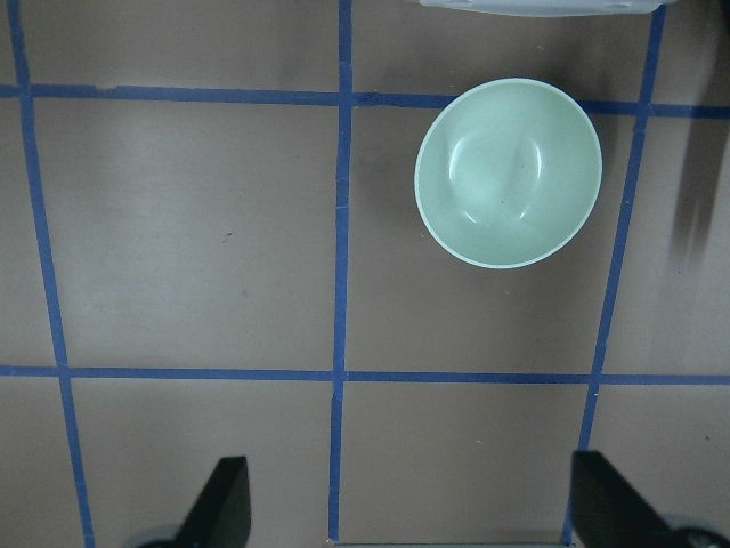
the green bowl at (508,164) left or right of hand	right
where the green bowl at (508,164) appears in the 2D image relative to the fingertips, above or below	above
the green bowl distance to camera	430 millimeters
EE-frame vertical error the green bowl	115 millimeters up
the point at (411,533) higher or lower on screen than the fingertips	lower
